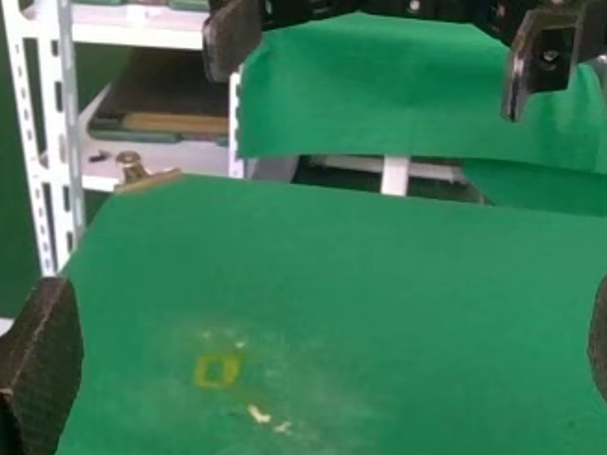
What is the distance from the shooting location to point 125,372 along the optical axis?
0.60m

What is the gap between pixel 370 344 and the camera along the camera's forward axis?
2.117 ft

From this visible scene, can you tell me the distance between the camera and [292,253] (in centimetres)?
74.3

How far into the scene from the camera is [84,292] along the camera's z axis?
67.3 cm

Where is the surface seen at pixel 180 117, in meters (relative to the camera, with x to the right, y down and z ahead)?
(-0.285, -0.253, 1.875)

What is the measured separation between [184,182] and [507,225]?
0.33m

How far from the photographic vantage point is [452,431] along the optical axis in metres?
0.57

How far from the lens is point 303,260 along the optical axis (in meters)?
0.74

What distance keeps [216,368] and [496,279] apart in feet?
0.92

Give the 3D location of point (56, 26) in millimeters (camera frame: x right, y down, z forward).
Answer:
(-230, -187, 749)

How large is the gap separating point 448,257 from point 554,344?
0.14 meters

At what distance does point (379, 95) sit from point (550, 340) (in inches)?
30.23

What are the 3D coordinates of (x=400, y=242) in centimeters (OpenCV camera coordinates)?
(9.1, 1.5, 77.4)

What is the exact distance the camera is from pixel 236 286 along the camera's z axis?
2.284ft

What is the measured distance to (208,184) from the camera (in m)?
0.84

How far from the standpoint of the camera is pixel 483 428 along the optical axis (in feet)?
1.90

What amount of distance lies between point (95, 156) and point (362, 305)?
1345 mm
